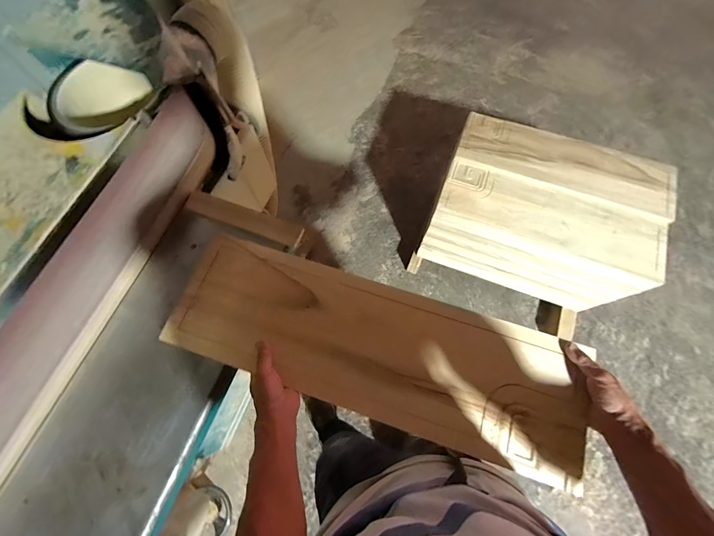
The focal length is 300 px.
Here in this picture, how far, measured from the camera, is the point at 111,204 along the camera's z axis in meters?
0.513

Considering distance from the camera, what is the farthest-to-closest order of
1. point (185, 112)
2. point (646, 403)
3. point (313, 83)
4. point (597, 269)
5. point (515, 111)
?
1. point (313, 83)
2. point (515, 111)
3. point (646, 403)
4. point (597, 269)
5. point (185, 112)

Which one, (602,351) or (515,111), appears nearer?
(602,351)

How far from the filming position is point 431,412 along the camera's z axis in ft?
1.588

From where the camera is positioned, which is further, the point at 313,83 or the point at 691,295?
the point at 313,83

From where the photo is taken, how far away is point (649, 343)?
1.259 m

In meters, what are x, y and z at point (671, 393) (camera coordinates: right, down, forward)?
(1.225, 0.489, 1.186)

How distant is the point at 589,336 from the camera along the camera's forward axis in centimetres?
130.6

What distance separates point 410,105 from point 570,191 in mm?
1170

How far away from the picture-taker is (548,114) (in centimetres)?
166.5

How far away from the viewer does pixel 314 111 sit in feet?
6.029

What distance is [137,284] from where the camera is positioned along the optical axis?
0.586 meters

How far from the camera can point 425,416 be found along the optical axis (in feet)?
1.585

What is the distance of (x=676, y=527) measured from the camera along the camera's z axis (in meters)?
0.362

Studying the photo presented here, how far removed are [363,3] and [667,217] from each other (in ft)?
6.658

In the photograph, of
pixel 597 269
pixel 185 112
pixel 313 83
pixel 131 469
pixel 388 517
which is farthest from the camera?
pixel 313 83

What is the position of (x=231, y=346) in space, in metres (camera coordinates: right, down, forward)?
(-0.213, 0.134, 0.514)

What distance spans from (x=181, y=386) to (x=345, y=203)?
3.991ft

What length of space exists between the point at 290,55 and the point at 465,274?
180.8 cm

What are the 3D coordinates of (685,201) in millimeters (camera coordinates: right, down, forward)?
(1555, -313, 1438)

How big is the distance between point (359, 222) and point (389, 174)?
1.188ft

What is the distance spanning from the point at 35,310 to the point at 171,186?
0.302 m

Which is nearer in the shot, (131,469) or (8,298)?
(8,298)
